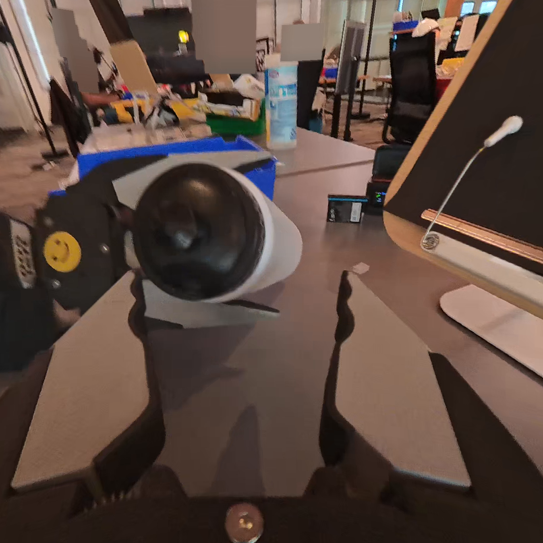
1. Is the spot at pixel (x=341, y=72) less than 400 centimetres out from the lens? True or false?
True
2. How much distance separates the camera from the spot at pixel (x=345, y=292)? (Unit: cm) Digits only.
12.1
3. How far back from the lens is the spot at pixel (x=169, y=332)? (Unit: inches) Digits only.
12.0
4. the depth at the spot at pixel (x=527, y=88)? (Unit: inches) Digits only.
9.7
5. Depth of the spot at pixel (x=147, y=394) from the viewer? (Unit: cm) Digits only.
7.0
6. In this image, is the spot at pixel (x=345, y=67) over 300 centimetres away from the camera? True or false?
False
